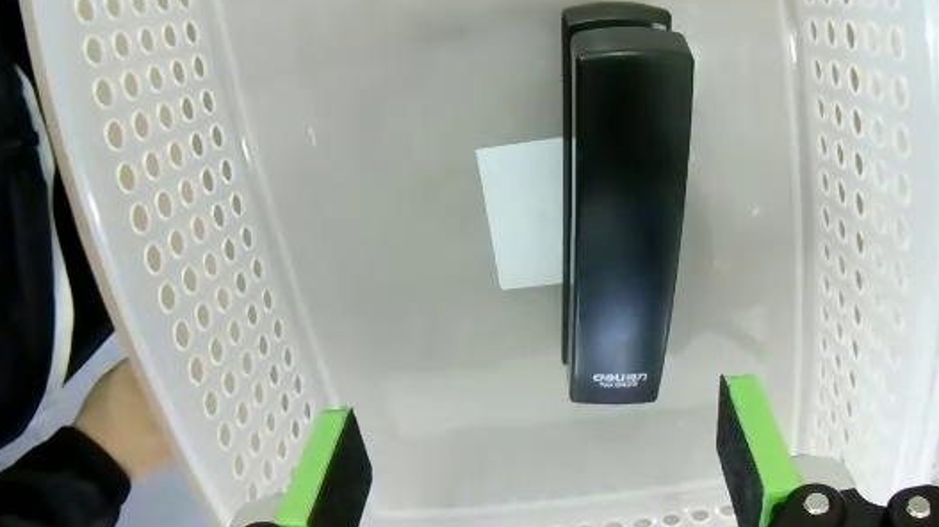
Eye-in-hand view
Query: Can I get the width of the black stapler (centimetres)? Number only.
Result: 3.1
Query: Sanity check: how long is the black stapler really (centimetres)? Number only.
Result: 11.9
